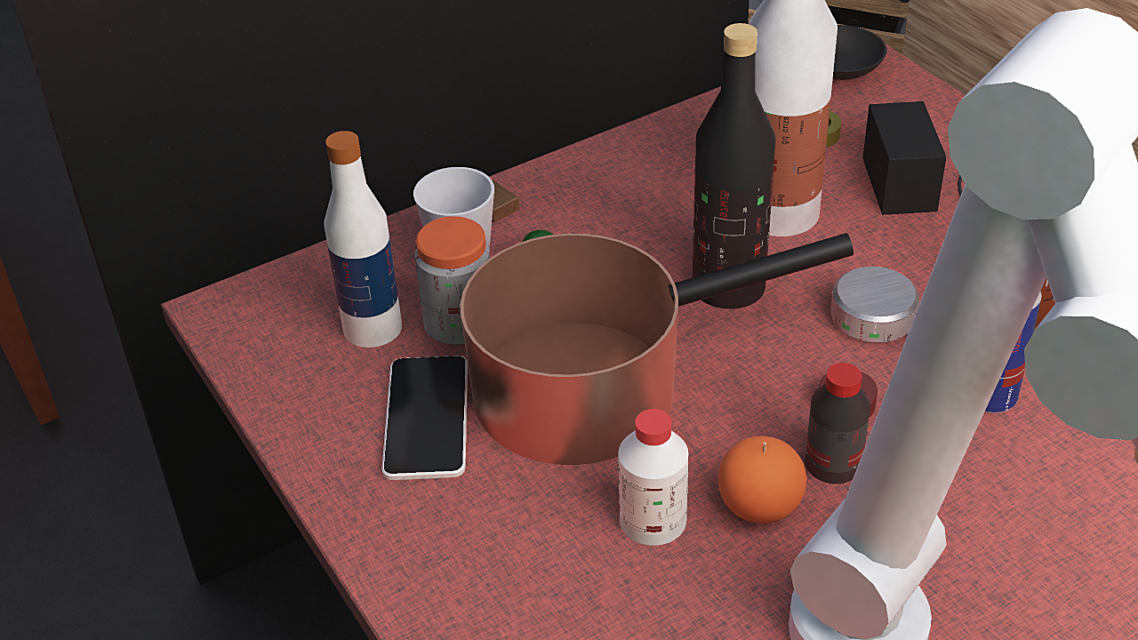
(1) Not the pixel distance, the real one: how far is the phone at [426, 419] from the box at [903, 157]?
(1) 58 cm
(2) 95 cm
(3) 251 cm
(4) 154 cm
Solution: 1
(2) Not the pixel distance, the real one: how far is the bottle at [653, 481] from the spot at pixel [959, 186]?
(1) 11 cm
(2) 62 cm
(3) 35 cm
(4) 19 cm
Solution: 2
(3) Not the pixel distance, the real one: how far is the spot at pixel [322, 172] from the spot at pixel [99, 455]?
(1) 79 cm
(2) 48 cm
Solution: 1
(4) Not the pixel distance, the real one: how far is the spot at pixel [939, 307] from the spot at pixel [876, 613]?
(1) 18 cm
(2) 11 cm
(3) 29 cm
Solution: 3
